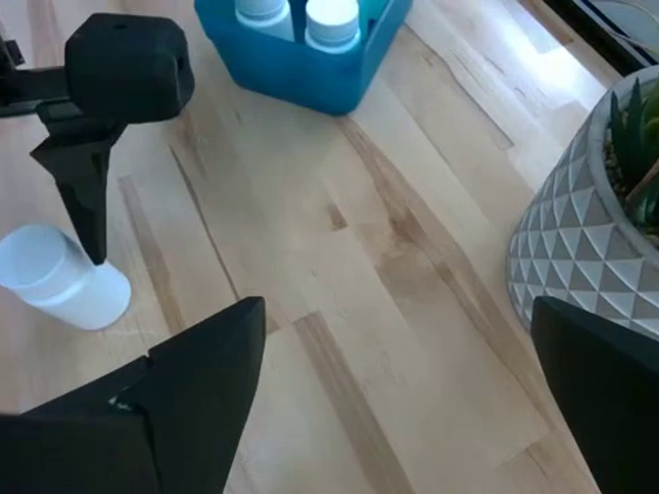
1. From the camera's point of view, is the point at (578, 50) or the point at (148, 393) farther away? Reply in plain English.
The point at (578, 50) is the farther one.
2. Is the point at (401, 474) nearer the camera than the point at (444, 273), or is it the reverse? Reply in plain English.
The closer one is the point at (401, 474).
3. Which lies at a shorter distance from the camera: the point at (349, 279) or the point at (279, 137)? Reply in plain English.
The point at (349, 279), I think.
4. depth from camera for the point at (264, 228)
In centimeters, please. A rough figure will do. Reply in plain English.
Approximately 31 centimetres.
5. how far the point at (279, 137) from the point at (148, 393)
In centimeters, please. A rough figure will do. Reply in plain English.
The distance is about 30 centimetres.
